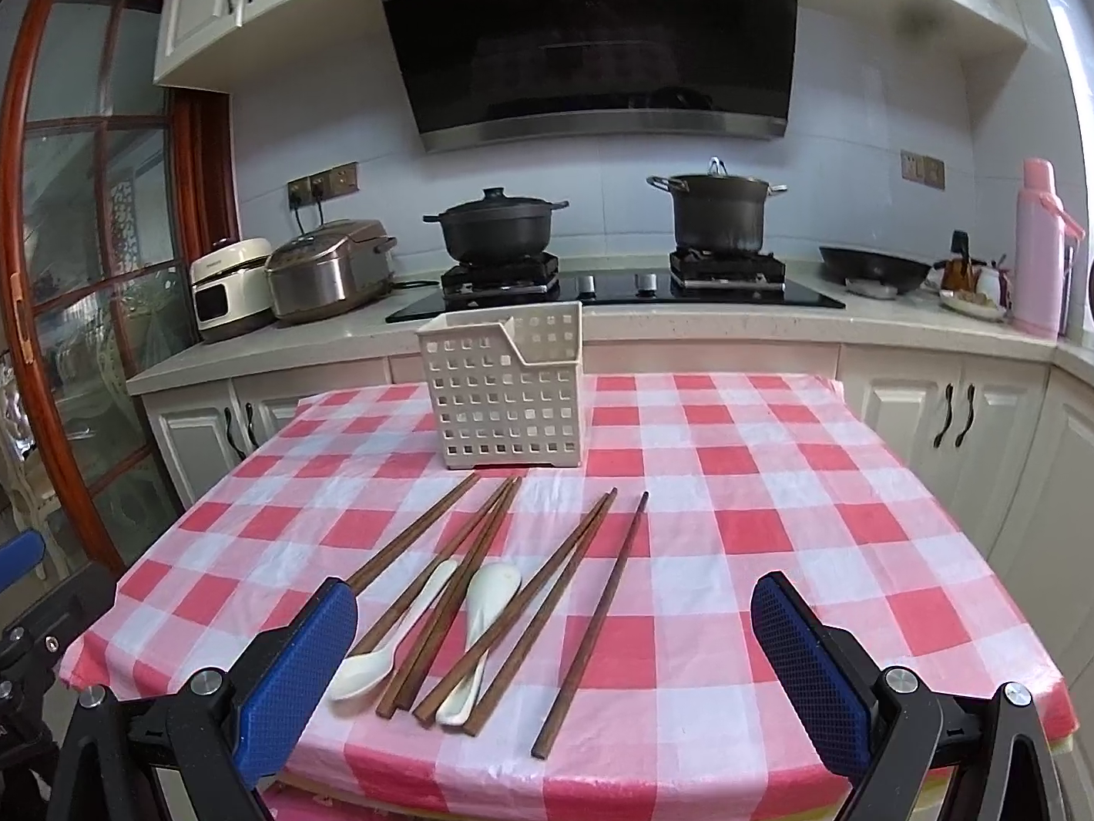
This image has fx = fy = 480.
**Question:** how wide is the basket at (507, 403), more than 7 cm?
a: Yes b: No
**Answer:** a

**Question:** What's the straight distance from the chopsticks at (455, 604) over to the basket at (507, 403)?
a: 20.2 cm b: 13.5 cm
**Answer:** a

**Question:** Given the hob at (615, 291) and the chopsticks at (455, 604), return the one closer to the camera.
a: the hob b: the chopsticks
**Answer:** b

